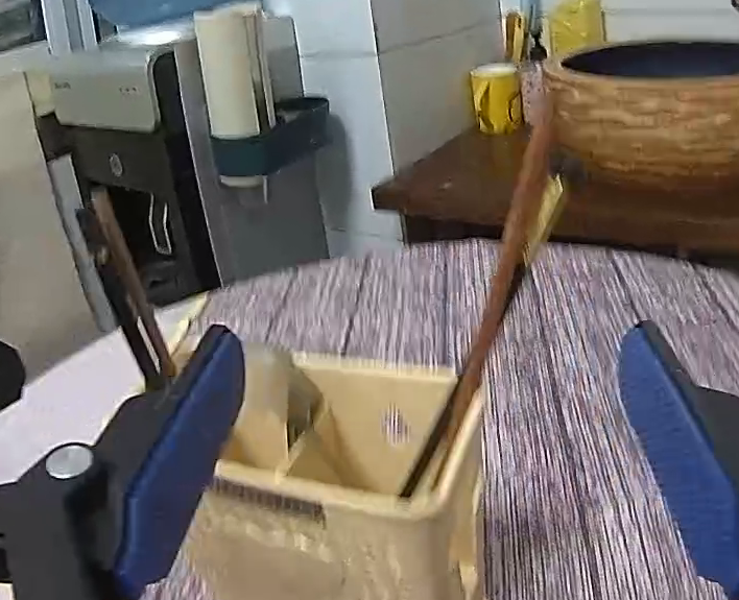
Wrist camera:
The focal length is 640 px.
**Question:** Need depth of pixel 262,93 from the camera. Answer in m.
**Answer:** Roughly 0.802 m.

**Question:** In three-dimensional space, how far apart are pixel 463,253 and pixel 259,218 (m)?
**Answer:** Approximately 0.406 m.

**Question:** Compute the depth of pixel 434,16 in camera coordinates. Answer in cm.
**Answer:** I'd say 96.2 cm.

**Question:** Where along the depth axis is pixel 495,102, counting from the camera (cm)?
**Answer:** Looks like 103.5 cm.

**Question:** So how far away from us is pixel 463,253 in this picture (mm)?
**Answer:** Pixel 463,253 sits about 669 mm away.

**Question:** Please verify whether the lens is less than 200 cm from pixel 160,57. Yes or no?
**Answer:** Yes.

